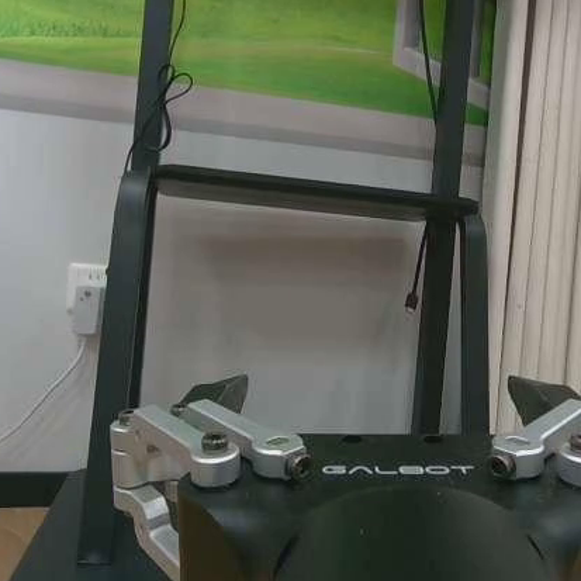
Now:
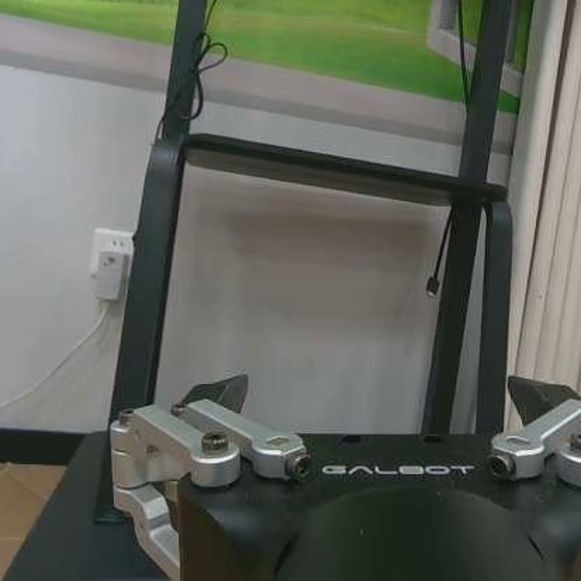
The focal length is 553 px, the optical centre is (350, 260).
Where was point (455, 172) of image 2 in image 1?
[427, 187]
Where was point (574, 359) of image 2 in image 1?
[557, 367]
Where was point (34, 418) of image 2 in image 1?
[15, 460]
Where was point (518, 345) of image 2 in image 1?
[500, 356]
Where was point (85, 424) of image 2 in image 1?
[65, 463]
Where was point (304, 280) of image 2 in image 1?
[284, 303]
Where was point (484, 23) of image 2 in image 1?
[447, 40]
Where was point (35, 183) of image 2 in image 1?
[6, 221]
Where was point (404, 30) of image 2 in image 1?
[369, 50]
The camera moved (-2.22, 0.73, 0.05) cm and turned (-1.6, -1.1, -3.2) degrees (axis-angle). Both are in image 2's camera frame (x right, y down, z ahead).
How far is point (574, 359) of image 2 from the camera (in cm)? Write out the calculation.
Same point in image 1: (557, 367)
Lens distortion: small
With the camera's turn undone = (557, 367) rotated by (1.6, 1.1, 3.2) degrees = (562, 363)
Parallax in x = 562 - 574 = -12 px
Pixels from centre = 562 - 350 = 212 px
Depth = (focal length * move right - pixels from centre * move ahead) / parallax = (553 * (-2.22) - 212 * 0.05) / (-12) = (-1227.66 - 10.6) / (-12) = -1238.26 / (-12) = 103.2 cm
